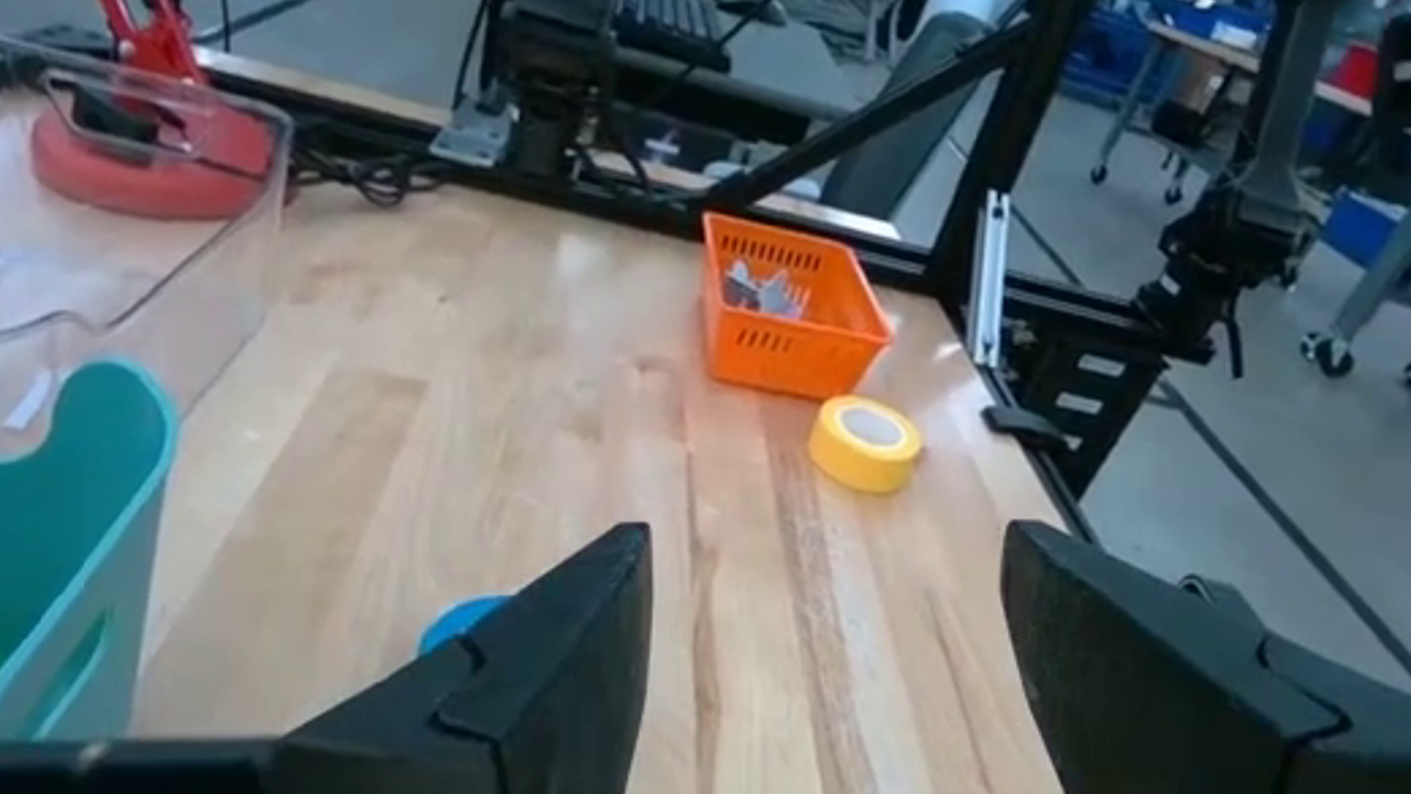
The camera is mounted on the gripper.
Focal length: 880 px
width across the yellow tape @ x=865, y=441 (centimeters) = 5.7
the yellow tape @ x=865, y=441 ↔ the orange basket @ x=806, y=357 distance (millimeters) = 76
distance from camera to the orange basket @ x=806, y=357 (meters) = 0.535
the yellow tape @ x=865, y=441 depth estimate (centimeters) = 48.4
